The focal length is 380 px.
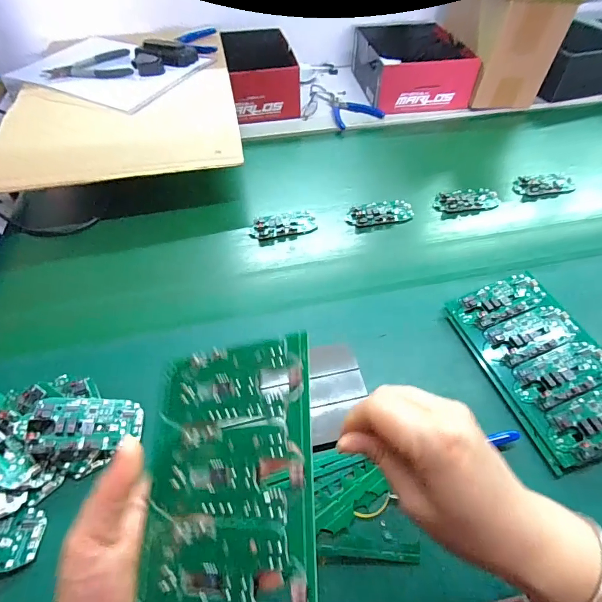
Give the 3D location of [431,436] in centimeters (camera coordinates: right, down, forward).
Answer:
(6.7, 6.9, 19.4)

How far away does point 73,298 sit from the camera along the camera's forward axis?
52.6 cm

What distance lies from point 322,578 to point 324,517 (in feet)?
0.14

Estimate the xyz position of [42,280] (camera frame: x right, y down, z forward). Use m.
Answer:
(-0.347, -0.028, 0.510)

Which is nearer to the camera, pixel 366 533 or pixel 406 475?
pixel 406 475

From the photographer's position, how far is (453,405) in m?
0.23

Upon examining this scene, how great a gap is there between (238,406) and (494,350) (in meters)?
0.30

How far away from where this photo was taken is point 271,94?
0.71 meters

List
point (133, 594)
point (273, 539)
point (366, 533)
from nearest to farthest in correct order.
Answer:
1. point (273, 539)
2. point (133, 594)
3. point (366, 533)

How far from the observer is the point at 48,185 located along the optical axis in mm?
508

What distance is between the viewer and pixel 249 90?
708 mm

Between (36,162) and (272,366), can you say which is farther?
(36,162)

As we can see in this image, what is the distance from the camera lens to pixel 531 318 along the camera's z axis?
412 millimetres

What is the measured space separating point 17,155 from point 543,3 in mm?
827

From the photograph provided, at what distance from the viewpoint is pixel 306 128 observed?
0.72 m

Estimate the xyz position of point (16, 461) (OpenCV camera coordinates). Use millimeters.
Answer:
(-243, 137, 325)

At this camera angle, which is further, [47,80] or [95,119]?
[47,80]

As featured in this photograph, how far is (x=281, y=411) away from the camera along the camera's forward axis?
20.7 centimetres

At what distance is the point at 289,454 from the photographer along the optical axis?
0.642ft

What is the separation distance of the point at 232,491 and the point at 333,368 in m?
0.20

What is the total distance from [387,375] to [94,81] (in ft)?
2.11

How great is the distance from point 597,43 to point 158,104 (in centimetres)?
89.1

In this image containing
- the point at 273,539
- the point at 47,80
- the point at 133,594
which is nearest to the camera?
the point at 273,539
